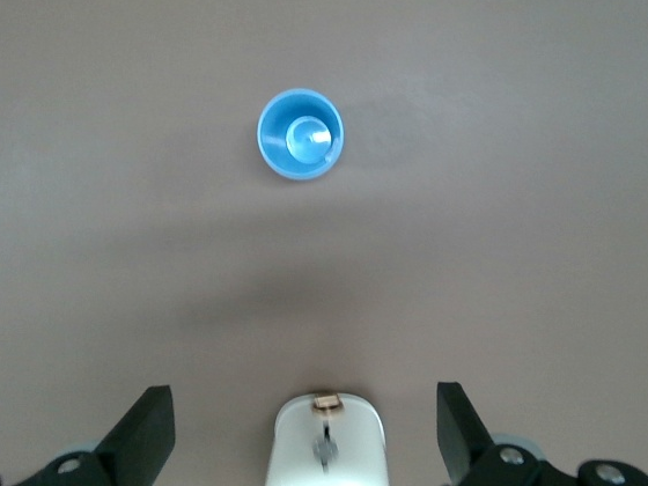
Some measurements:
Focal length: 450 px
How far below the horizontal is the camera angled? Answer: 79°.
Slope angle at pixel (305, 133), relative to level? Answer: 4°.
